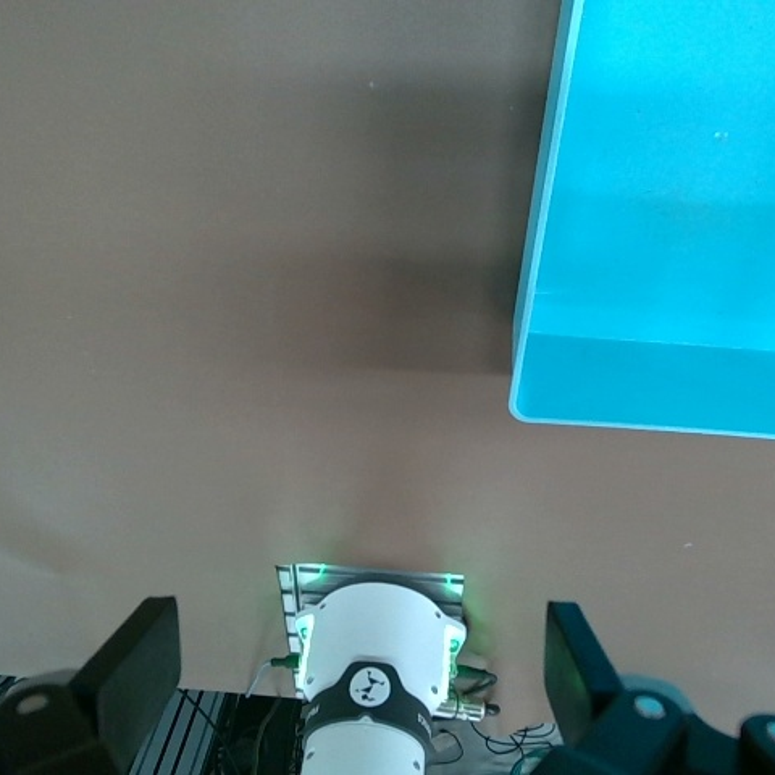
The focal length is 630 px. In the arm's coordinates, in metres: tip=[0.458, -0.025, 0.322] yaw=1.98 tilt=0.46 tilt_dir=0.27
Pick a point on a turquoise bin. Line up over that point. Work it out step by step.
Turquoise bin: at (722, 273)
Going straight down, the gripper lands at: (418, 223)
Error right in the picture ≈ 0.215 m
Error up in the picture ≈ -0.033 m
Picture right, in the arm's axes = (cos(yaw), sin(yaw)) = (cos(1.98), sin(1.98)) = (-0.398, 0.917)
Picture up, in the arm's axes = (-sin(yaw), cos(yaw)) = (-0.917, -0.398)
Move = error right · picture right + error up · picture up = 0.215 · (-0.398, 0.917) + (-0.033) · (-0.917, -0.398) = (-0.055, 0.210) m
Target = tip + move = (0.458, -0.025) + (-0.055, 0.210) = (0.403, 0.185) m
Distance to move = √((-0.055)² + 0.210²) = 0.217 m
Already lined up (within 0.02 m)? 0.217 ≥ 0.02, so no
